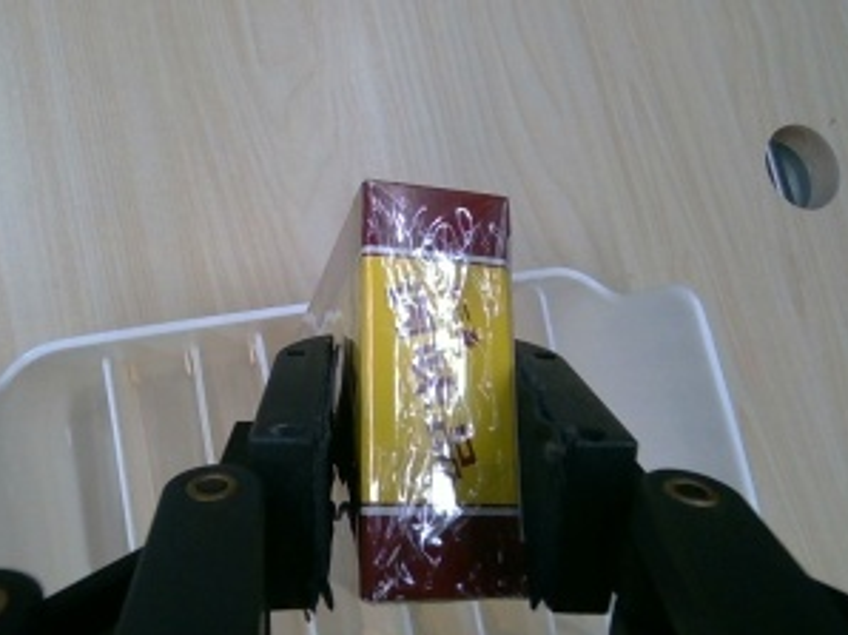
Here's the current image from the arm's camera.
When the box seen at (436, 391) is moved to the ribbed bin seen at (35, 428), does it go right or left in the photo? left
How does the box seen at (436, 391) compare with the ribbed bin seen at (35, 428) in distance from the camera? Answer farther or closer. closer
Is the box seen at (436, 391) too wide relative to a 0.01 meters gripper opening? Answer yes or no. yes
